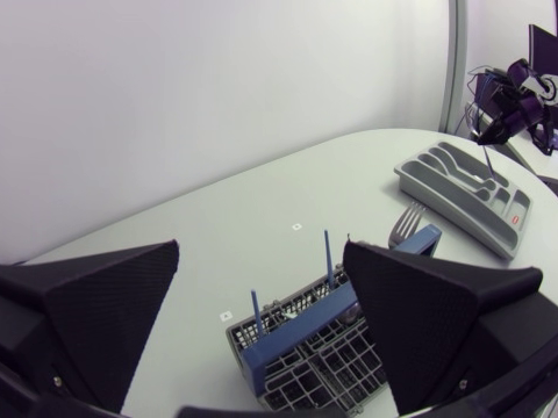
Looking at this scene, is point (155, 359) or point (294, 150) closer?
point (155, 359)

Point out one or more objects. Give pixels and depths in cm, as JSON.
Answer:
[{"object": "basket", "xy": [307, 348], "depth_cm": 23.9}]

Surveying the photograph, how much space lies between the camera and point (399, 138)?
2.673ft

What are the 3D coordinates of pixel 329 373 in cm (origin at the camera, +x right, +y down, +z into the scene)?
(5.1, 16.0, 21.7)

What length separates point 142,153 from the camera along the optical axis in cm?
55.5

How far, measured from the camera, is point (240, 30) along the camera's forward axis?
0.517 meters

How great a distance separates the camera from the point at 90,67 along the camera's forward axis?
1.252ft

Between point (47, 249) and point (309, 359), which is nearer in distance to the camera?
point (309, 359)

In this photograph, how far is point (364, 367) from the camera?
0.214 metres

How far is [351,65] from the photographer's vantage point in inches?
29.30

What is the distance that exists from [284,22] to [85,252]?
0.767m

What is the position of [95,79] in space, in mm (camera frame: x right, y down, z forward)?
(-380, -266, 403)

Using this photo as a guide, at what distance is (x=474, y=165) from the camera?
23.87 inches

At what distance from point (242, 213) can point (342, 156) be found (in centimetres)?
35.4

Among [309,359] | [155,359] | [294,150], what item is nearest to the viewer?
[309,359]

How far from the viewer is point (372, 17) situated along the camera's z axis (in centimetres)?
68.0

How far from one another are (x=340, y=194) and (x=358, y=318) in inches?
15.42

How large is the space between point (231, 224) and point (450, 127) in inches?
35.10
